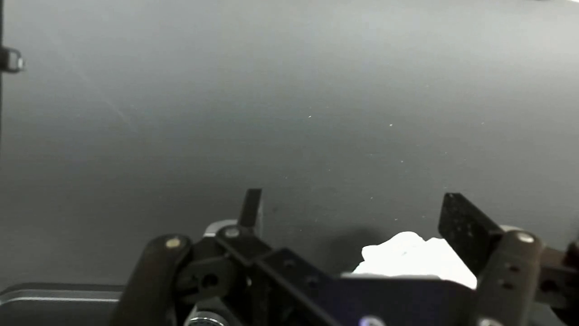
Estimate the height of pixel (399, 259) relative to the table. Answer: 10.1 centimetres
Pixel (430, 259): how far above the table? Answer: 11.0 centimetres
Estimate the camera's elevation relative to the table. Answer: 47.0 centimetres
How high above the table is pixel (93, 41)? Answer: 0.0 centimetres
